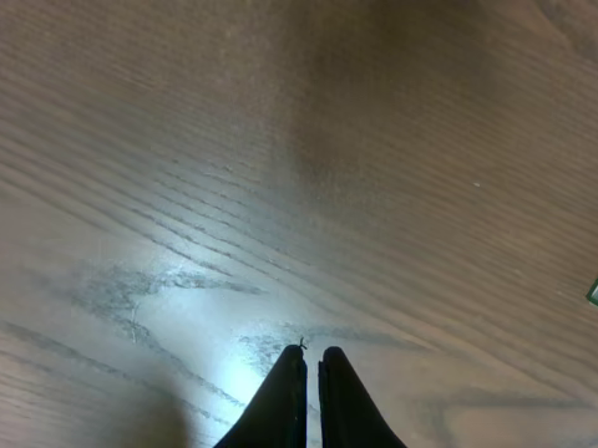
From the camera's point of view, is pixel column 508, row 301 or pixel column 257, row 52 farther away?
Pixel column 508, row 301.
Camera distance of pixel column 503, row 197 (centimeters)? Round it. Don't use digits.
Twenty-two centimetres.
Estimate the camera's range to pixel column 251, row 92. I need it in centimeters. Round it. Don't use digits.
Twenty centimetres.
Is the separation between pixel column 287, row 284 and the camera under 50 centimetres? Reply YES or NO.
YES.
